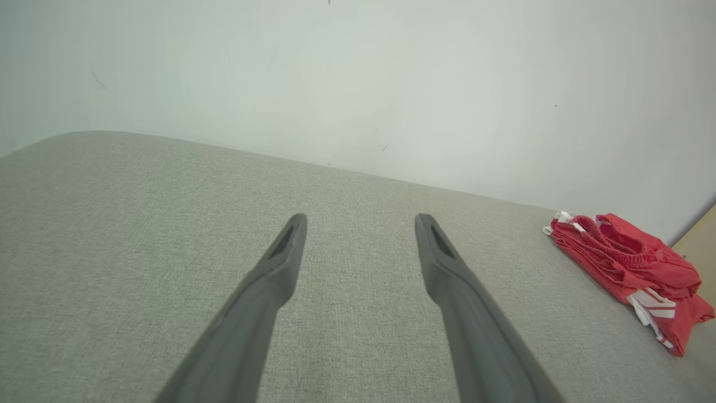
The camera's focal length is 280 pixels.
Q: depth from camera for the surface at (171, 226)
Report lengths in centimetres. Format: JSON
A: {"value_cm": 23.9}
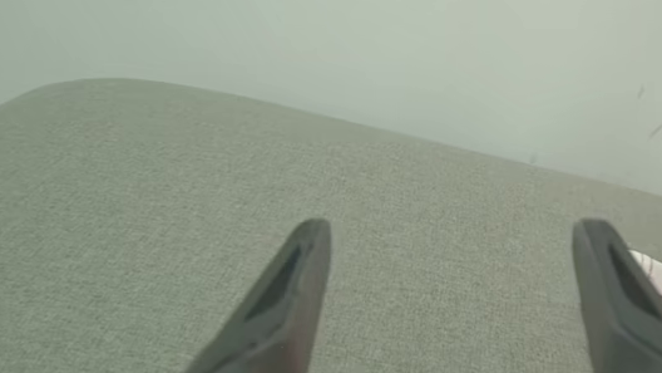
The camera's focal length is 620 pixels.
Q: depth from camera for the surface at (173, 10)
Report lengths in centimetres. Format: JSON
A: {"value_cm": 62.2}
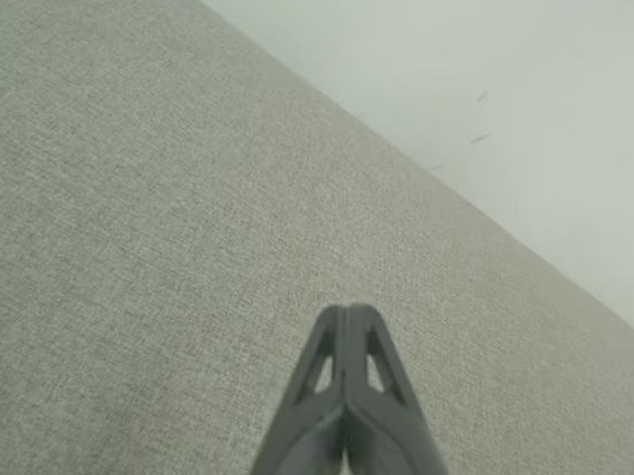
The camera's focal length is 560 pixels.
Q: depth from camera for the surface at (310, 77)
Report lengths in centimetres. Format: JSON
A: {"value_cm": 56.5}
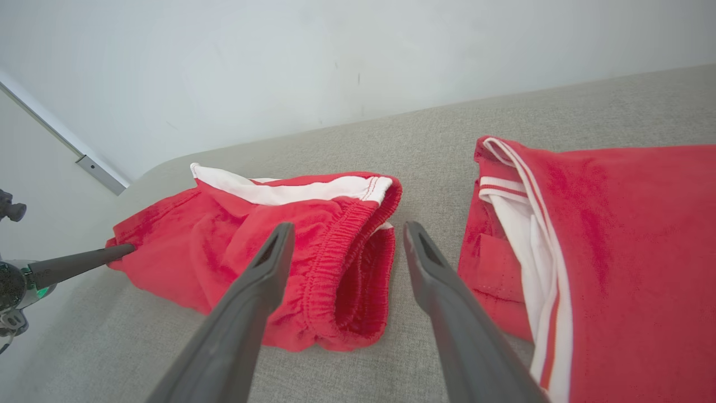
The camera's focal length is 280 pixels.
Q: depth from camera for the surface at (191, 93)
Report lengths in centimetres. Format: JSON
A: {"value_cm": 61.9}
